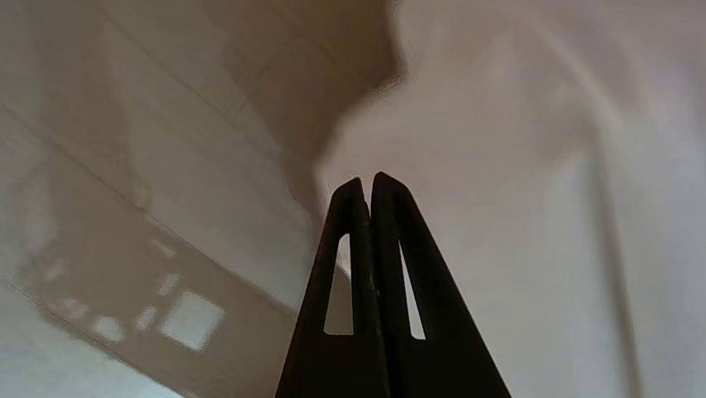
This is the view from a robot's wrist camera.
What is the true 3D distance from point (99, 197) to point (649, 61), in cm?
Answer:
68.3 centimetres
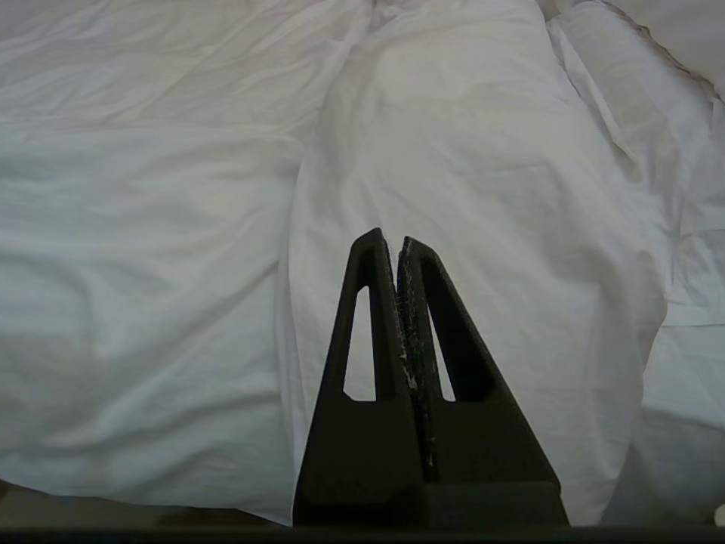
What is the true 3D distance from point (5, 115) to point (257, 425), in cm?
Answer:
49.2 centimetres
